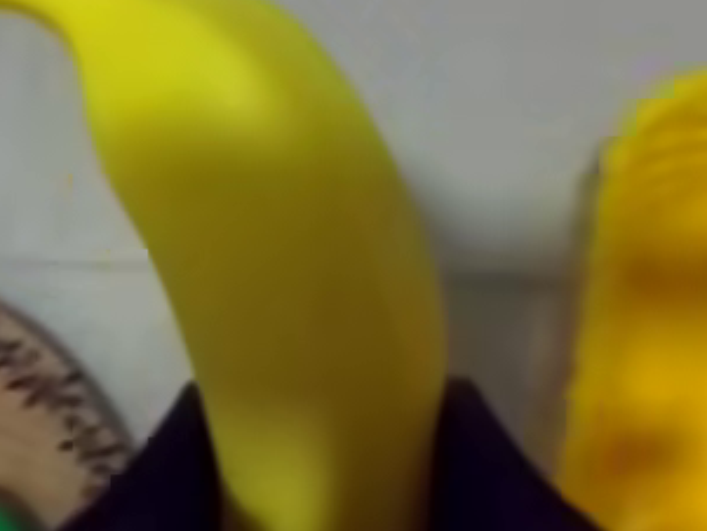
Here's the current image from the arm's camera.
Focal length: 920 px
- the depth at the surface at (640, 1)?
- Approximately 0.386 m
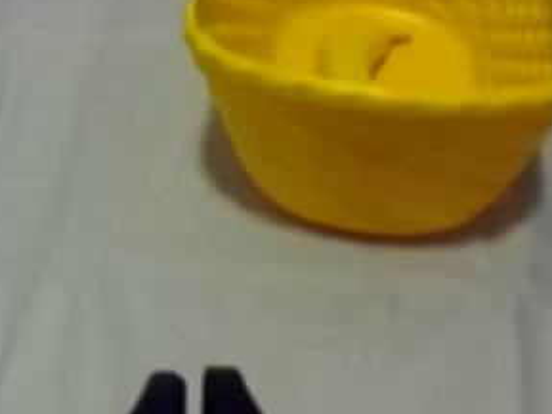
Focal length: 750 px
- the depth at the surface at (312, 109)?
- Approximately 0.288 m
